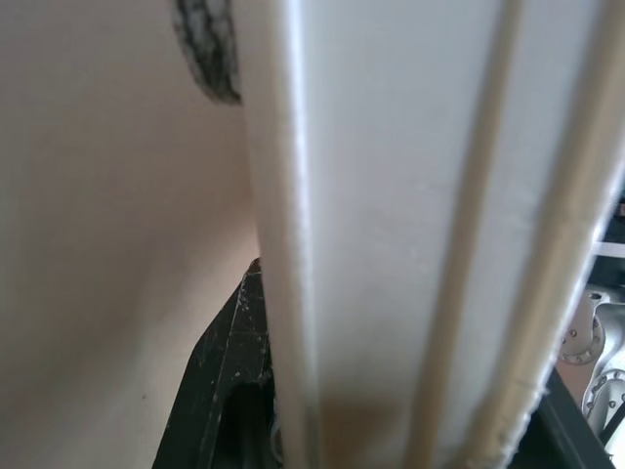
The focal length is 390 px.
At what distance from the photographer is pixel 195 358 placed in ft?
0.21

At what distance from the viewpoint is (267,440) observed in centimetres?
6.1

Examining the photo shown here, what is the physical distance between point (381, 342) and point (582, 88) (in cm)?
4.4

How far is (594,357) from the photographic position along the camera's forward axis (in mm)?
263

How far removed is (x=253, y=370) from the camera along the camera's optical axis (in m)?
0.06

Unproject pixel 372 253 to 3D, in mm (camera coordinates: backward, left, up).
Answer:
(-55, -9, -2)

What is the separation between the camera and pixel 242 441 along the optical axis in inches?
2.39

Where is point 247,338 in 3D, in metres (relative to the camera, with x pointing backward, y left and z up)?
(-0.067, 0.011, -0.018)

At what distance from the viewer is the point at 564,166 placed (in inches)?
2.13

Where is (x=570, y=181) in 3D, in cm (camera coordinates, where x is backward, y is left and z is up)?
(-5.5, -3.7, 0.8)

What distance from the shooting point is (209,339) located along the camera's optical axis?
0.07m

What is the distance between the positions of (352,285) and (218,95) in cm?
3.5

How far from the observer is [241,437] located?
61 millimetres

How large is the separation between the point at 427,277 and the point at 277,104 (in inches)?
1.27

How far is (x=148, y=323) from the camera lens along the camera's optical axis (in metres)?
0.12
